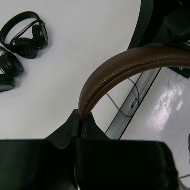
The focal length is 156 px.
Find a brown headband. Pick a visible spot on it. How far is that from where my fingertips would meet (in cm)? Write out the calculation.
Where the fingertips would meet: pixel (82, 113), depth ≈ 14.9 cm
Brown headband: pixel (136, 63), depth ≈ 10.2 cm
Ahead = object depth - fingertip depth = 10.2 - 14.9 = -4.7 cm
Right of the fingertips ≈ 3.7 cm
Down from the fingertips ≈ -3.8 cm
Straight-line distance = √(ahead² + right² + down²) = √((-4.7)² + 3.7² + (-3.8)²) = 7.1 cm
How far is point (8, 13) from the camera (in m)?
0.548
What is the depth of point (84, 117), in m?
0.118
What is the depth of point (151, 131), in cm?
42.5
